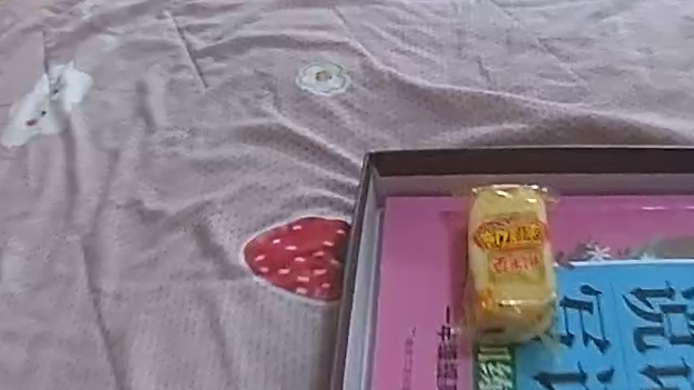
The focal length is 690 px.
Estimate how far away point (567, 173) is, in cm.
36.7
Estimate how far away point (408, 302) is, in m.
0.34
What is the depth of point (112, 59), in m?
0.52
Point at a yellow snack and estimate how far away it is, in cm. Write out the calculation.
Location: (512, 289)
Opposite edges: (468, 263), (553, 263)
Apparent size = 553 - 468 = 85 px
Actual size: about 4.0 cm
Distance = focal length * actual size / apparent size = 690 * 4.0 / 85 = 32.5 cm
